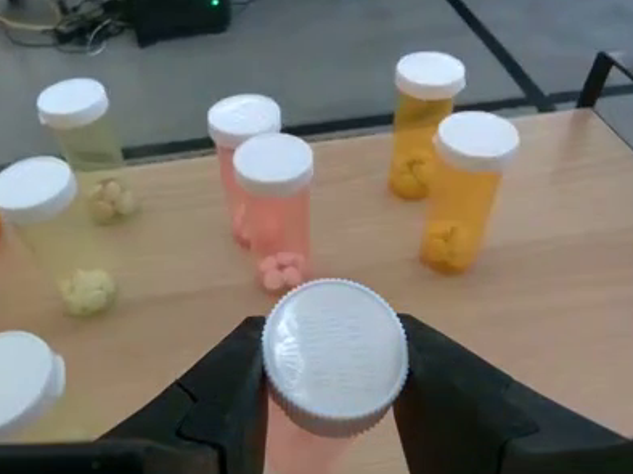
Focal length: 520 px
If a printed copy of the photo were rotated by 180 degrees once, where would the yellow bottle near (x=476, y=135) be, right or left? left
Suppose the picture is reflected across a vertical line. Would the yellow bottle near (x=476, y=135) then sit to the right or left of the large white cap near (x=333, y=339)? left
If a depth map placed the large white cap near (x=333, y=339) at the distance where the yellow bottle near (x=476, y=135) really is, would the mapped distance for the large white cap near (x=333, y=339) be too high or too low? too high
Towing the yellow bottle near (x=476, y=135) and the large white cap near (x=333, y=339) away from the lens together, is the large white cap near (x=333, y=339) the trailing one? yes
